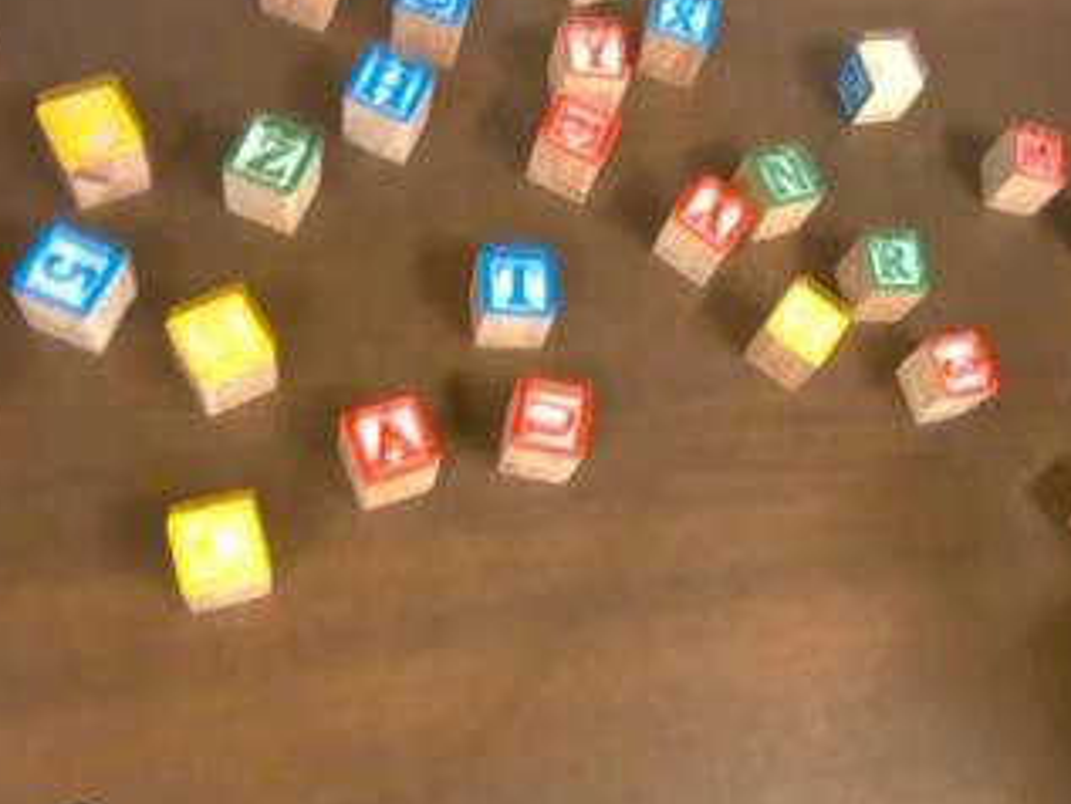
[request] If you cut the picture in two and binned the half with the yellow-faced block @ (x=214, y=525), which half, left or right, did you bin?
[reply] left
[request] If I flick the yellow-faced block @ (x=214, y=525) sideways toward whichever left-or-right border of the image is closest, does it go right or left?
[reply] left
